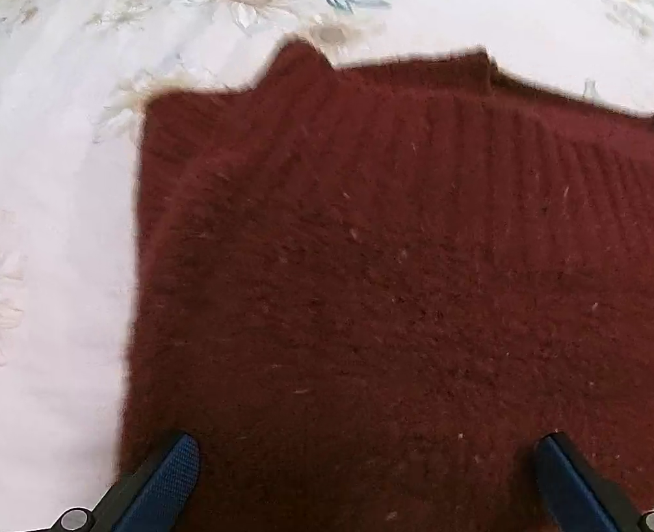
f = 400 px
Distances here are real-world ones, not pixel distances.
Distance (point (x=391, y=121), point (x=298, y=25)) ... 14.5 centimetres
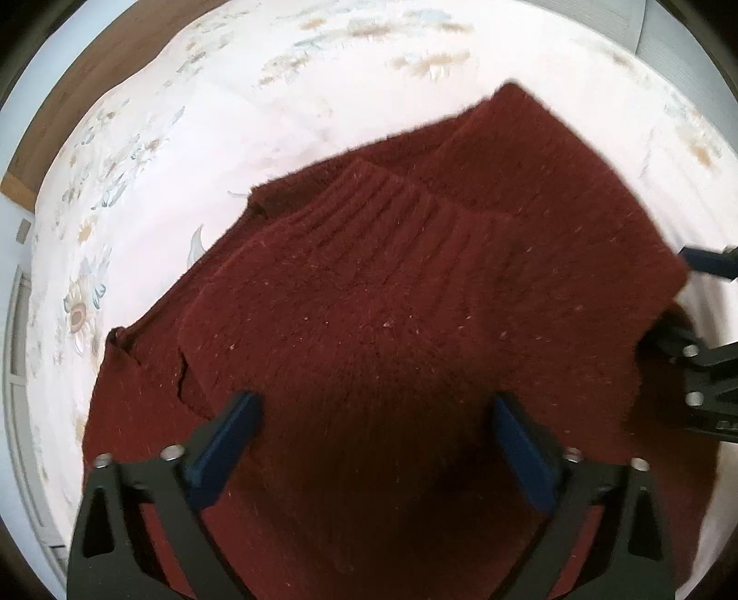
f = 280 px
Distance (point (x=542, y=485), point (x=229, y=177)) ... 20.4 centimetres
